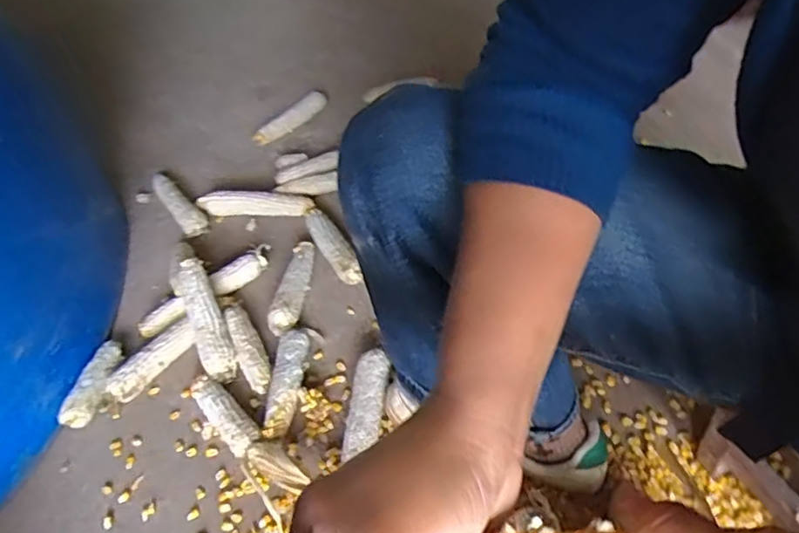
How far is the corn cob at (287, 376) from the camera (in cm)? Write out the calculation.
Opposite edges: (298, 328), (274, 438)
Actual size ≈ 14.0 cm
Size in the image = √((298 - 274)² + (438 - 328)²) = 113 px
Focal length ≈ 590 px
Distance = focal length · actual size / size in the image = 590 · 14.0 / 113 = 73.1 cm
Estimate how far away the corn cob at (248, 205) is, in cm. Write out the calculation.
Opposite edges: (196, 204), (315, 204)
Actual size ≈ 19.3 cm
Size in the image = 315 - 196 = 119 px
Distance = focal length · actual size / size in the image = 590 · 19.3 / 119 = 95.7 cm
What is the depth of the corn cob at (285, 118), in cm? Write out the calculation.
Opposite edges: (256, 144), (325, 95)
Actual size ≈ 16.5 cm
Size in the image = √((325 - 256)² + (144 - 95)²) = 85 px
Distance = focal length · actual size / size in the image = 590 · 16.5 / 85 = 114.5 cm
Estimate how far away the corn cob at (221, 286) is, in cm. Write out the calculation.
Opposite edges: (139, 333), (267, 254)
Actual size ≈ 21.4 cm
Size in the image = √((267 - 139)² + (333 - 254)²) = 150 px
Distance = focal length · actual size / size in the image = 590 · 21.4 / 150 = 84.2 cm
